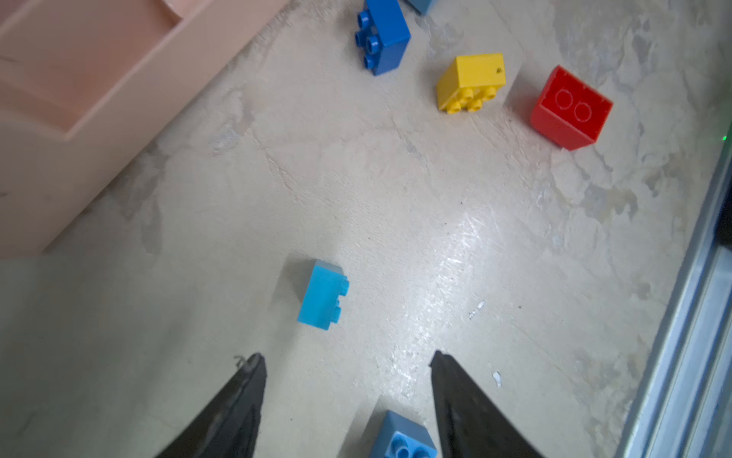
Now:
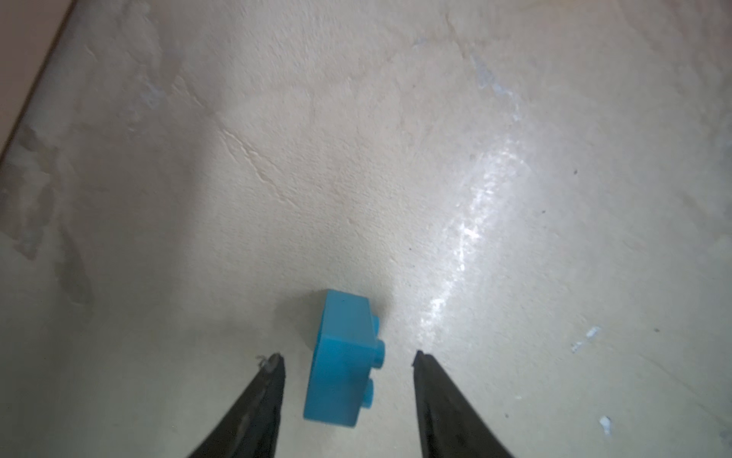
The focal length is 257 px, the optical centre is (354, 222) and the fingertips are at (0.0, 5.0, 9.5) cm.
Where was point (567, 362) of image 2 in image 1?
[467, 325]
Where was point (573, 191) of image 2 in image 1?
[461, 213]
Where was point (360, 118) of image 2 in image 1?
[345, 161]
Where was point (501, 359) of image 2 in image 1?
[425, 319]
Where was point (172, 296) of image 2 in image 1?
[214, 254]
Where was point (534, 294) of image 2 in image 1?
[443, 274]
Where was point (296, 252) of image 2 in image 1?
[299, 232]
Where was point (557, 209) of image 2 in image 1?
[453, 223]
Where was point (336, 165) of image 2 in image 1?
[329, 184]
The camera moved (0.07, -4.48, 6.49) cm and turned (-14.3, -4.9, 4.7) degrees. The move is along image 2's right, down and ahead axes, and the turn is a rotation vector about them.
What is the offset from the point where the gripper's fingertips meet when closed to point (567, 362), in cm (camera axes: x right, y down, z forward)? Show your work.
Same point in image 1: (467, 325)
Lens distortion: small
Without the rotation = (467, 325) rotated by (14.3, 4.9, -4.7) degrees = (492, 249)
Disparity in y = 249 - 362 = -113 px
Pixels from centre = 249 - 222 = 27 px
Depth = (focal length · move down - pixels from centre · move ahead) / disparity = (257 · (-4.48) - 27 · 6.49) / (-113) = (-1151.36 - 175.23) / (-113) = -1326.59 / (-113) = 11.7 cm
Right of the camera ≈ 9.8 cm
Down from the camera ≈ 6.0 cm
From the fingertips = (right, down, depth) - fingertips = (9.8, 6.0, 11.7) - (0.0, 5.0, 9.5) = (9.8, 1.0, 2.2) cm
Would closing now pinch that exact spot? no
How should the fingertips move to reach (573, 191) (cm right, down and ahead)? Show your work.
Same point in image 1: (461, 213)
Lens distortion: small
Without the rotation = (461, 213) rotated by (14.3, 4.9, -4.7) degrees = (490, 134)
Disparity in x = 490 - 573 = -83 px
Pixels from centre = 490 - 354 = 136 px
Depth = (focal length · move right - pixels from centre · move ahead) / disparity = (257 · 0.07 - 136 · 6.49) / (-83) = (17.99 - 882.64) / (-83) = -864.65 / (-83) = 10.4 cm
Right of the camera = (x - centre x) · depth / focal length = (573 - 354) · 10.4 / 257 = 8.9 cm
Down from the camera = (y - centre y) · depth / focal length = (191 - 222) · 10.4 / 257 = -1.3 cm
From the fingertips = (right, down, depth) - fingertips = (8.9, -1.3, 10.4) - (0.0, 5.0, 9.5) = (8.9, -6.3, 0.9) cm
Would closing now pinch that exact spot? no
